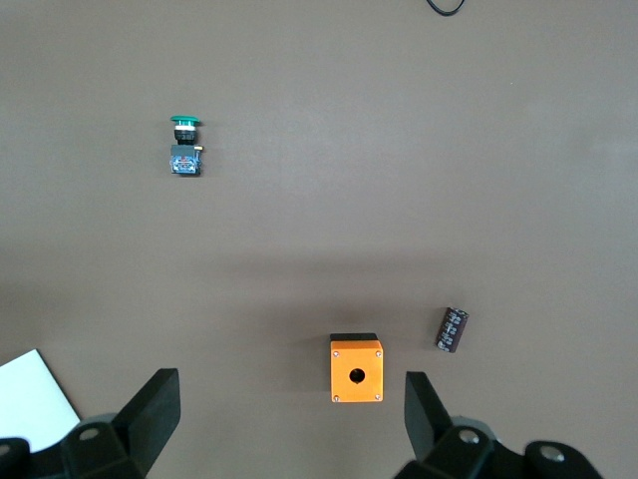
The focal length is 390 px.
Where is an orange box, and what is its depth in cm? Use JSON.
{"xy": [356, 368], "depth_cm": 55.1}
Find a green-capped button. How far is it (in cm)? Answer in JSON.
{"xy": [184, 145], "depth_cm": 53.1}
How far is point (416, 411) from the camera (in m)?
0.130
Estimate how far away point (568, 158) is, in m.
0.562
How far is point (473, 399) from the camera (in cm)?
60.9
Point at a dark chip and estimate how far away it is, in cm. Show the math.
Location: (452, 329)
Edges: (443, 350), (459, 309)
Apparent size = √((459 − 443)² + (350 − 309)²) = 44 px
Actual size ≈ 6.6 cm
Depth = focal length × actual size / apparent size = 390 × 6.6 / 44 = 58.5 cm
